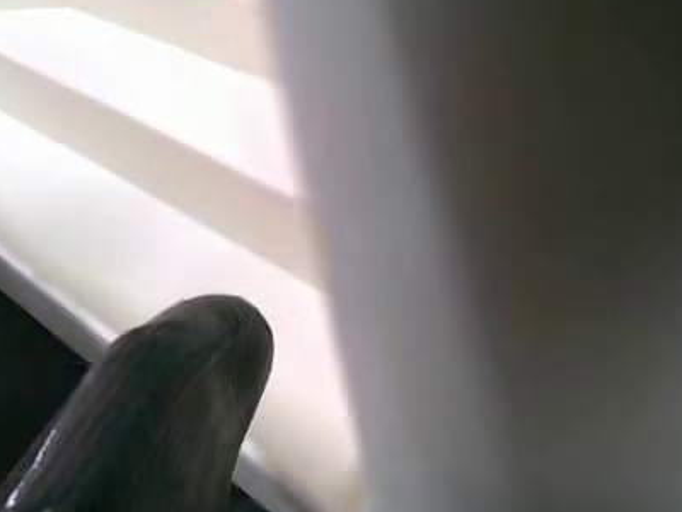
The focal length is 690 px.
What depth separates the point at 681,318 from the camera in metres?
0.07

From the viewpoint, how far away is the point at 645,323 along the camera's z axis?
7.2 cm

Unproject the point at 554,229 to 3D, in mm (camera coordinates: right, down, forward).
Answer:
(21, -3, 66)

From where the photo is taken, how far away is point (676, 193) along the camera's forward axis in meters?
0.06

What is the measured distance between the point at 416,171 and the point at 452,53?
1.5 cm

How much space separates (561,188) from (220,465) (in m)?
0.06

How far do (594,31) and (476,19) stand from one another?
0.01m

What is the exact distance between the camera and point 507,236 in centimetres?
7.0

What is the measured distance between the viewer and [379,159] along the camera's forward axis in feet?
0.29

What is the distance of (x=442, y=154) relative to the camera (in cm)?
7.6

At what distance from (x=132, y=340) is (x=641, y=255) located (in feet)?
0.17

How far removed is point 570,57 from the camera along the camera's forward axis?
61 millimetres

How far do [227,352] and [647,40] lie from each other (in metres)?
0.06

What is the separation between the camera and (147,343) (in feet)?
0.25

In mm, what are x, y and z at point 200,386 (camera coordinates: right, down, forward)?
(-17, 15, 85)

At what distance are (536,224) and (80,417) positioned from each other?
46mm

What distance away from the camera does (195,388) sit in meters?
0.08

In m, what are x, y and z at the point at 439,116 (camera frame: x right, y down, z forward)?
(0.011, -0.015, 0.075)
